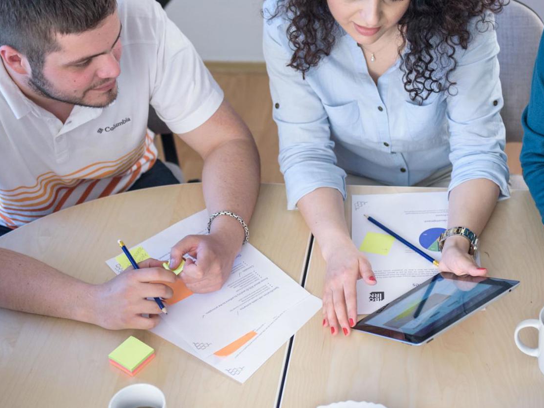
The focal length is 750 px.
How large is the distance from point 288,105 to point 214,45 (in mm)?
2064

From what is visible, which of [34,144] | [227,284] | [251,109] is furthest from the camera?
[251,109]

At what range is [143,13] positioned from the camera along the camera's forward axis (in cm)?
163

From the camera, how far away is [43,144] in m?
1.62

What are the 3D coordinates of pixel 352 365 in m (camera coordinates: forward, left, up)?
(1.16, -0.13, -0.25)

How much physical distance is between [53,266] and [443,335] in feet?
2.40

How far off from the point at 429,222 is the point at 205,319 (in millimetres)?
481

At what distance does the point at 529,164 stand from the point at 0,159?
3.61 ft

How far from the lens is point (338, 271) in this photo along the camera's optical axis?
130cm

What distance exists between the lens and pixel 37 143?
161 cm

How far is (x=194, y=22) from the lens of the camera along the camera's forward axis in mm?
3505

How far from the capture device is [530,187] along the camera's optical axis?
1493mm

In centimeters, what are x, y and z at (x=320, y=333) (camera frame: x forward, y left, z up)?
(123, -8, -21)

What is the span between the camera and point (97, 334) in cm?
127

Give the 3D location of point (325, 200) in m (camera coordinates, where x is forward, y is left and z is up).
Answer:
(1.47, -0.11, 0.01)

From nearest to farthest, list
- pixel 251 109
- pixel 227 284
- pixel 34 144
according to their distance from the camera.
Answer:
1. pixel 227 284
2. pixel 34 144
3. pixel 251 109

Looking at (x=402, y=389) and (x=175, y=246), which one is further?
(x=175, y=246)

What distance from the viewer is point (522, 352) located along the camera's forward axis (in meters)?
1.15

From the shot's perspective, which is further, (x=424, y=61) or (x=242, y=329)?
(x=424, y=61)

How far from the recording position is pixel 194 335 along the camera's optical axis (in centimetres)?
125

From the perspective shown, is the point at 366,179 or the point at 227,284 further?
the point at 366,179

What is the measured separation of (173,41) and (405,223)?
645mm

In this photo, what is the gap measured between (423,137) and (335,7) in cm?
41
